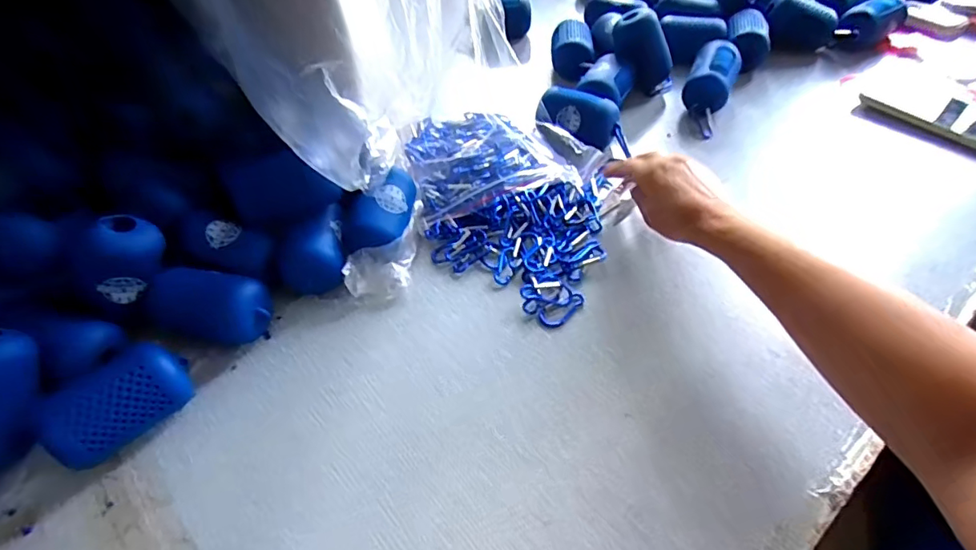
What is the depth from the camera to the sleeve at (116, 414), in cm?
37.8
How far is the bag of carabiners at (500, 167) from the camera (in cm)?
58.2
